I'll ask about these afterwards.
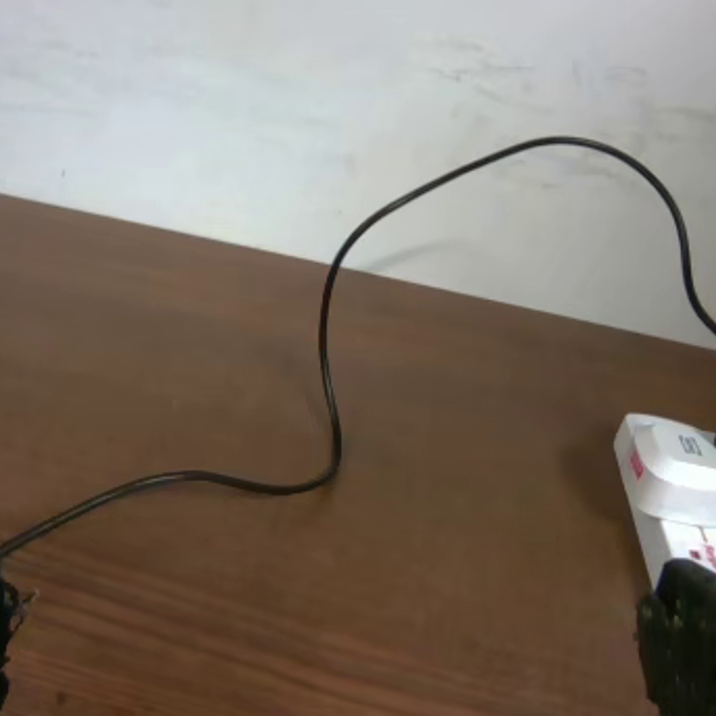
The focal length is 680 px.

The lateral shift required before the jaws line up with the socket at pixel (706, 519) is 189 mm right.
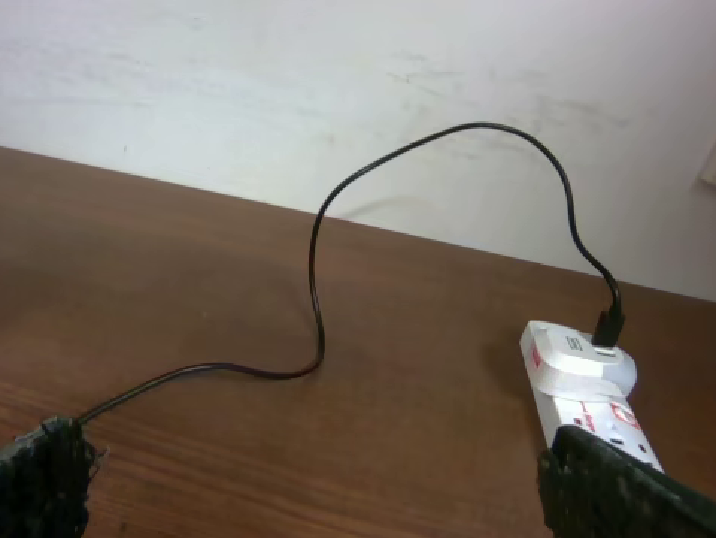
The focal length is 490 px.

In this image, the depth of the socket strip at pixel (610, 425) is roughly 328 mm.
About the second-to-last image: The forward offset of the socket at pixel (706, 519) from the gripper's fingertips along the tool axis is 203 mm.
